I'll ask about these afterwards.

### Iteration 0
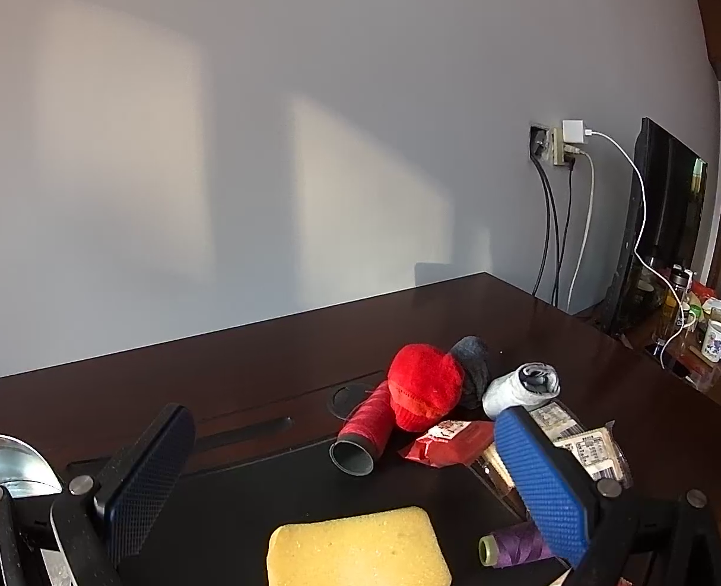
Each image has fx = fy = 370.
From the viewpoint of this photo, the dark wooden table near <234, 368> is 16 inches away.
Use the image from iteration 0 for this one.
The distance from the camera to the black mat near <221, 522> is 9 inches.

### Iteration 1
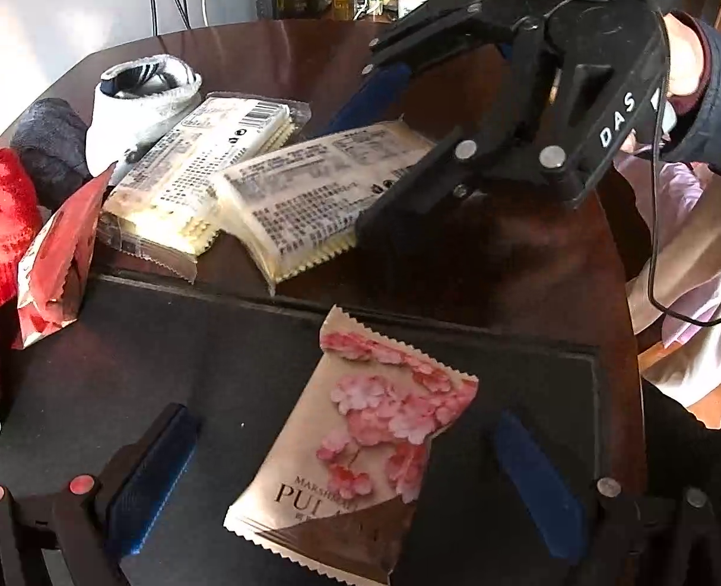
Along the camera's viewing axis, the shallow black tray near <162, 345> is 5 inches out.

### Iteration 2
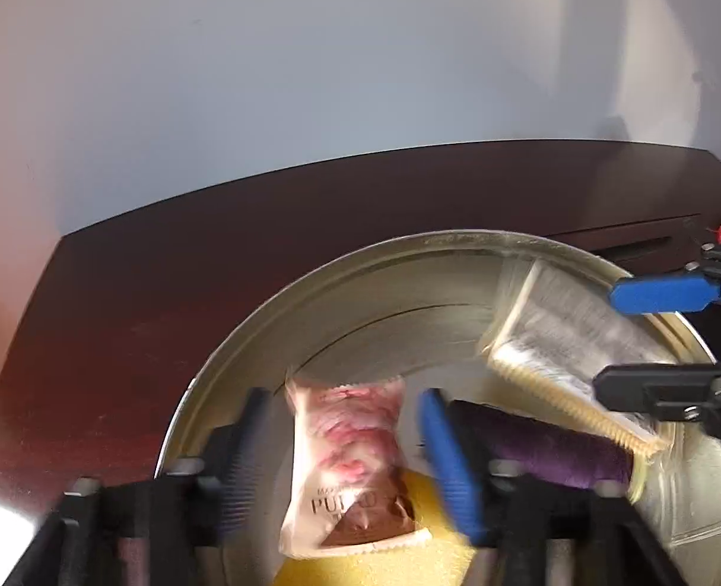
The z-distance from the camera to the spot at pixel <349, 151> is 15 inches.
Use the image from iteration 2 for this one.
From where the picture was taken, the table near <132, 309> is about 10 inches away.
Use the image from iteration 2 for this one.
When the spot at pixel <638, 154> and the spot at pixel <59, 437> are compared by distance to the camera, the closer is the spot at pixel <59, 437>.
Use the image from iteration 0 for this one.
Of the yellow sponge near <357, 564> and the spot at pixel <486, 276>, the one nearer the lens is the yellow sponge near <357, 564>.
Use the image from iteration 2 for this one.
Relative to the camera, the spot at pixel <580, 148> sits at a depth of 16 inches.
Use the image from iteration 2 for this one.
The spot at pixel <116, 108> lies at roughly 10 inches from the camera.
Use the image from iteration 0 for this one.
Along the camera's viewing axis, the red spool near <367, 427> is 11 inches out.
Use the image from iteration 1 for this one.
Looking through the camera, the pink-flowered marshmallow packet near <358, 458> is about 4 inches away.
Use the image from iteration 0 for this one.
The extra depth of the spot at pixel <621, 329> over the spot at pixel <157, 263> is 16 inches.
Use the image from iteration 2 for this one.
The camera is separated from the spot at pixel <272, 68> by 11 inches.
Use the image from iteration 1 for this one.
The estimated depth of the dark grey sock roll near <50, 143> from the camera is 5 inches.
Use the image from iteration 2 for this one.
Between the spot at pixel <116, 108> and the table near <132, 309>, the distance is 8 inches.
